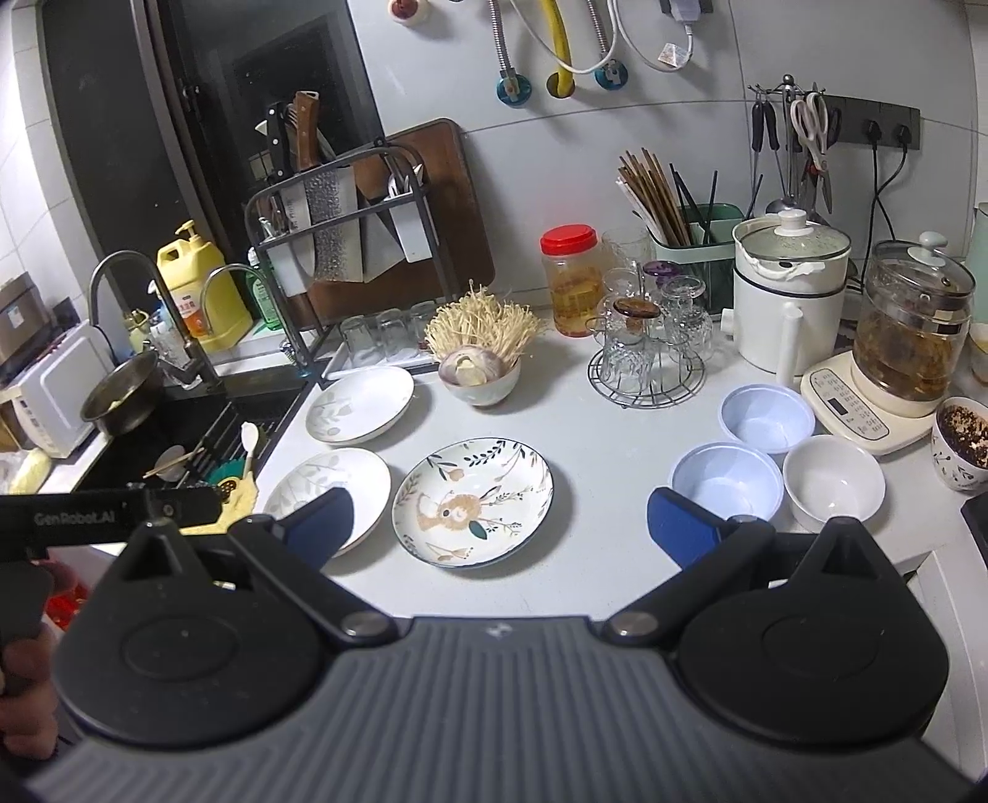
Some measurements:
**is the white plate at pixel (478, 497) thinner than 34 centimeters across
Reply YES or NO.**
YES

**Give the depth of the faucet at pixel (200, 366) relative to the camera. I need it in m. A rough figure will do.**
0.89 meters

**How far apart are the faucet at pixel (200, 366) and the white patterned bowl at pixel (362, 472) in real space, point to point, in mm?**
627 millimeters

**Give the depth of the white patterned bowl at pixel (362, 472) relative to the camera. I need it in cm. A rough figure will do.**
57 centimeters

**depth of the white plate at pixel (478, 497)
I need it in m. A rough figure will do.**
0.51 meters

